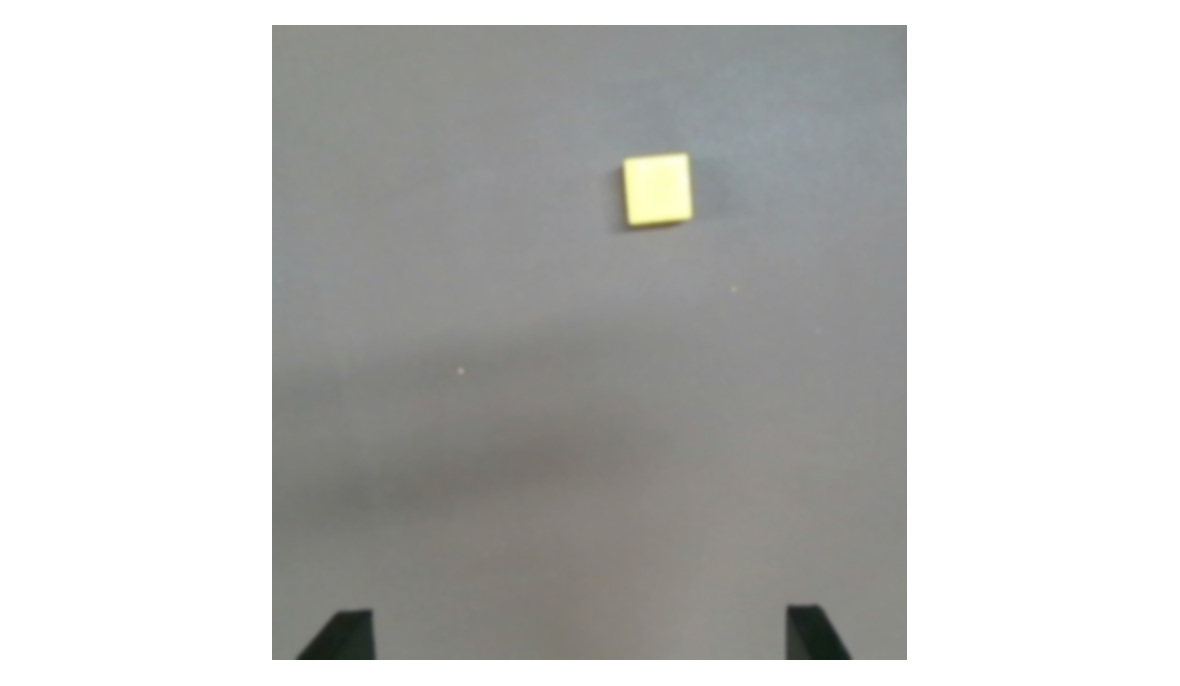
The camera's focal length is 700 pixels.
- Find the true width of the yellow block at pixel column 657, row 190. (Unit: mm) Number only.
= 51
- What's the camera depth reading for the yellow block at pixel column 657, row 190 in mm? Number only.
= 531
